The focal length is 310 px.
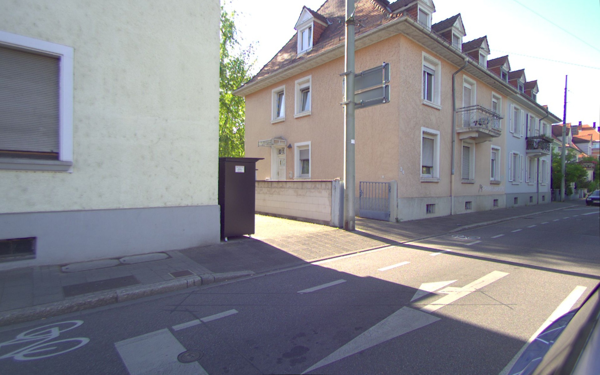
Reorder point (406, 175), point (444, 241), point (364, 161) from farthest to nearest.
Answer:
point (364, 161)
point (406, 175)
point (444, 241)

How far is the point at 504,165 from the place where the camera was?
19.9 meters

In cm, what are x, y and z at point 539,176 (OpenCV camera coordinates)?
(1972, -60, 2514)

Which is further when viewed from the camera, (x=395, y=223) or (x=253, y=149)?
(x=253, y=149)

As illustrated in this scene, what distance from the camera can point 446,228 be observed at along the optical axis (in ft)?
35.8

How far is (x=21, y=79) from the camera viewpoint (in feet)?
16.7

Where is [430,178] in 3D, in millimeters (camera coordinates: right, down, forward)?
(5847, -234, 13505)

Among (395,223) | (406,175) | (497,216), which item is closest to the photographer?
(395,223)

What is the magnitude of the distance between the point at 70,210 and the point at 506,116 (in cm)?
2333

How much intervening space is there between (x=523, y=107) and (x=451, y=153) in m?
12.1

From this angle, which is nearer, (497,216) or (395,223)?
(395,223)

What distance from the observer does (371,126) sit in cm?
1312

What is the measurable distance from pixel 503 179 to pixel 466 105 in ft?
24.7

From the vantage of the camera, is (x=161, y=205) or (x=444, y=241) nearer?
(x=161, y=205)

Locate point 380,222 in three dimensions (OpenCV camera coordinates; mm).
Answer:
(3076, 1359, 11312)

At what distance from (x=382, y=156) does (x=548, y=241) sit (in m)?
5.99

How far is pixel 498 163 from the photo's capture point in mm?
19739

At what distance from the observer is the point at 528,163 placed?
76.7ft

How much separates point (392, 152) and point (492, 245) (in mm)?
5280

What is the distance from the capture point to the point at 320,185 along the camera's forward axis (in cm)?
1055

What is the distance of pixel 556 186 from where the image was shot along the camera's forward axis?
2908cm

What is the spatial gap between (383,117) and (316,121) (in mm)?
3951

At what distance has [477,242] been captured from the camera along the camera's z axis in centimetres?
823
